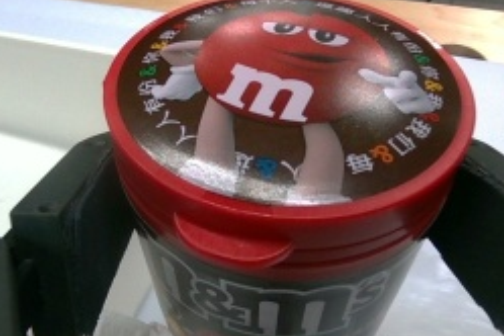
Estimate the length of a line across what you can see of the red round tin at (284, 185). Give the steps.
True size ≈ 5.6 cm
Edges: (106, 96), (413, 250)
Size in pixels = sqrt((413 - 106)^2 + (250 - 96)^2) = 343 px
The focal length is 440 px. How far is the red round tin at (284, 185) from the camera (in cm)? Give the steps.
Distance from the camera = focal length * true size / size in pixels = 440 * 5.6 / 343 = 7.2 cm
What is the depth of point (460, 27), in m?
0.376
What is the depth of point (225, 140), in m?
0.066
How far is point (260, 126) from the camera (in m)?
0.068
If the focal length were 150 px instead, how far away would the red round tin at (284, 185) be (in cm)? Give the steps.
Distance from the camera = focal length * true size / size in pixels = 150 * 5.6 / 343 = 2.4 cm
